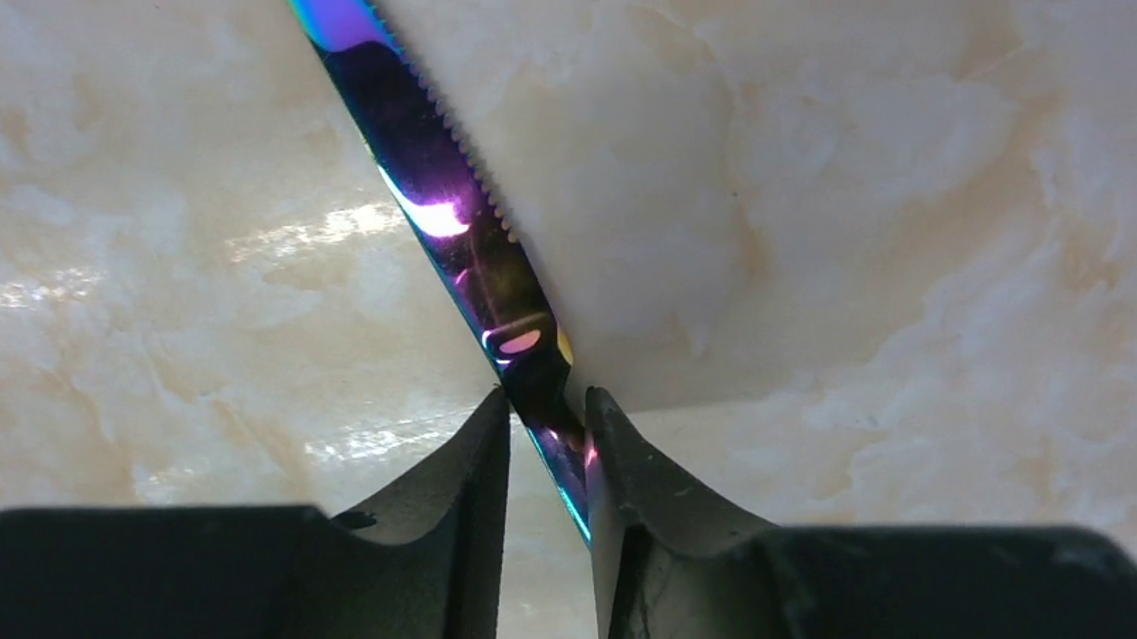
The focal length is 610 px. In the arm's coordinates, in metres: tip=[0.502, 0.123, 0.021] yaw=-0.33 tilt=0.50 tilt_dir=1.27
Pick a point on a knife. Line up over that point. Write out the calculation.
Knife: pixel (430, 171)
Where the gripper would land: (547, 403)
Offset right in the image ≈ -0.025 m
Offset up in the image ≈ 0.055 m
Image right, in the arm's axes = (cos(yaw), sin(yaw)) = (cos(-0.33), sin(-0.33)) = (0.946, -0.324)
Image up, in the arm's axes = (-sin(yaw), cos(yaw)) = (0.324, 0.946)
Move = offset right · image right + offset up · image up = -0.025 · (0.946, -0.324) + 0.055 · (0.324, 0.946) = (-0.006, 0.060) m
Target = tip + move = (0.502, 0.123) + (-0.006, 0.060) = (0.496, 0.183) m
Distance to move = √((-0.006)² + 0.060²) = 0.060 m
Lined up to begin with (within 0.02 m)? 0.060 ≥ 0.02, so no
